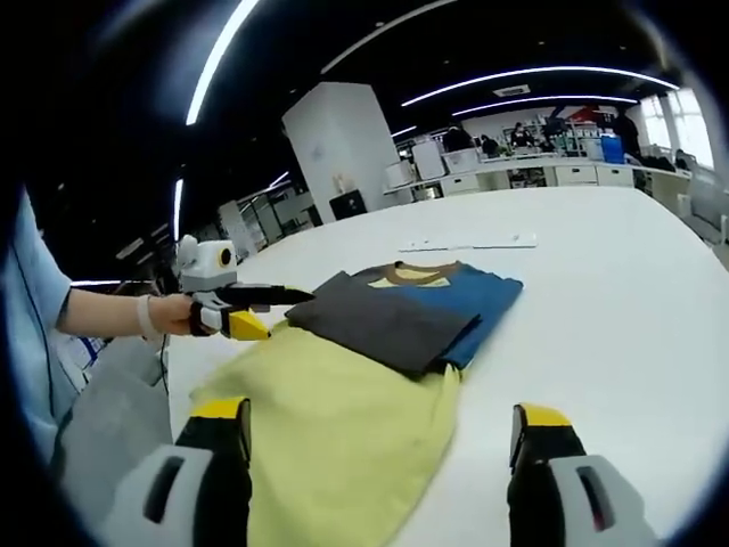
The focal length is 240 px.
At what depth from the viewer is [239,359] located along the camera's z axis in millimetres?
335

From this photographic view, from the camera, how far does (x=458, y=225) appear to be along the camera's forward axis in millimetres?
546

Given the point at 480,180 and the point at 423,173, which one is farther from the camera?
the point at 423,173

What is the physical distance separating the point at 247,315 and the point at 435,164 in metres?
2.42

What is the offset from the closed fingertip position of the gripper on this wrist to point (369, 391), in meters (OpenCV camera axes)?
(-0.018, 0.034, 0.070)

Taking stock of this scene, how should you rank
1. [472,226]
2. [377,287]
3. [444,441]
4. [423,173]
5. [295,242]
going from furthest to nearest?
[423,173] → [295,242] → [472,226] → [377,287] → [444,441]

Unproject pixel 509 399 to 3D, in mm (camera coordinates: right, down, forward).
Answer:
(100, 82, 148)

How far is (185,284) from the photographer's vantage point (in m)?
0.24

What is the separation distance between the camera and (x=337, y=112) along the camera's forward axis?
7.826 ft

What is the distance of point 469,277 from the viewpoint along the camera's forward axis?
0.31 meters

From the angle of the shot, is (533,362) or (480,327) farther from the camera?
(480,327)

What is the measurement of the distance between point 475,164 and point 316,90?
2.23 m

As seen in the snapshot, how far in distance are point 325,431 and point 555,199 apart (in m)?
0.73

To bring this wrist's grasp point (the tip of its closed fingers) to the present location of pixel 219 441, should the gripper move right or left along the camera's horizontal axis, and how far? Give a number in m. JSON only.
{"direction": "left", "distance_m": 0.068}

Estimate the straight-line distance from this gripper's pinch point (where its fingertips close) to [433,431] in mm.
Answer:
52

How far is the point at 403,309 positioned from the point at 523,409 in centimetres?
20.6

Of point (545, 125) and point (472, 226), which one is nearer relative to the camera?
point (472, 226)

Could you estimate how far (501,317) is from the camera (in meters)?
0.23

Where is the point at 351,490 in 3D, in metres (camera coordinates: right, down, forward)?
(-0.017, 0.136, 0.121)

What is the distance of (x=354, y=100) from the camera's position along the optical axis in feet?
8.32

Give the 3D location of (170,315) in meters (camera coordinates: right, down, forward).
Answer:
(-0.275, 0.033, 0.231)

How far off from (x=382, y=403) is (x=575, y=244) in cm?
37.1

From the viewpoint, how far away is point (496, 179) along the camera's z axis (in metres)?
2.40

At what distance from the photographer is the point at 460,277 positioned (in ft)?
1.05

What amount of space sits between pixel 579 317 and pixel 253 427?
1.164 feet

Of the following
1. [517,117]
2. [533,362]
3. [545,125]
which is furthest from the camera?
[517,117]

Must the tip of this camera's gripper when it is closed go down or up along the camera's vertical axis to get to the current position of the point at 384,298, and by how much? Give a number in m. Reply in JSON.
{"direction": "up", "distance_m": 0.044}
